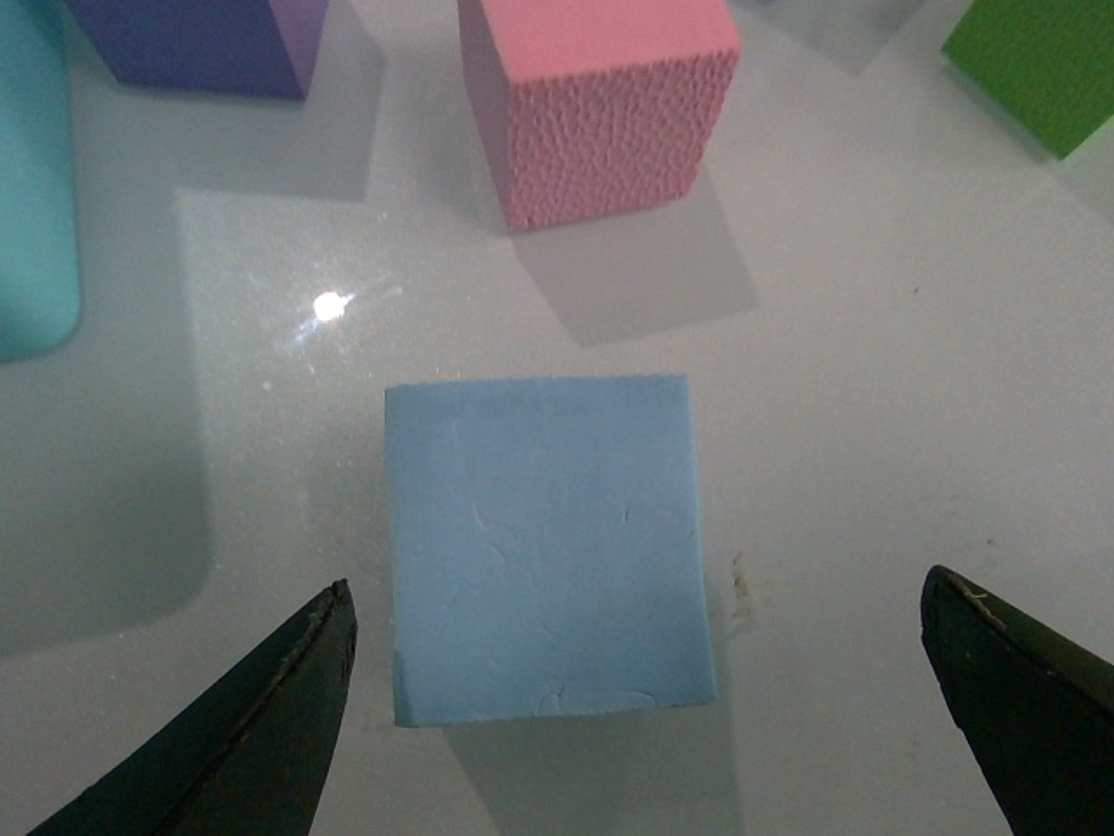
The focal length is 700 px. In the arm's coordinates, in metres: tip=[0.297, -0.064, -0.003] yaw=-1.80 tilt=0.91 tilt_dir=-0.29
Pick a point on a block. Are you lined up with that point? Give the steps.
Block: pixel (547, 542)
Spot straight below the gripper: (596, 595)
Gap right in the image ≈ -0.009 m
Gap up in the image ≈ 0.009 m
Image right, in the arm's axes = (cos(yaw), sin(yaw)) = (cos(-1.80), sin(-1.80)) = (-0.227, -0.974)
Image up, in the arm's axes = (-sin(yaw), cos(yaw)) = (0.974, -0.227)
Move = gap right × image right + gap up × image up = -0.009 × (-0.227, -0.974) + 0.009 × (0.974, -0.227) = (0.011, 0.007) m
New position = tip + move = (0.297, -0.064) + (0.011, 0.007) = (0.308, -0.057) m
Length of the move = √(0.011² + 0.007²) = 0.013 m
Lined up (within 0.02 m)? 0.013 < 0.02, so yes
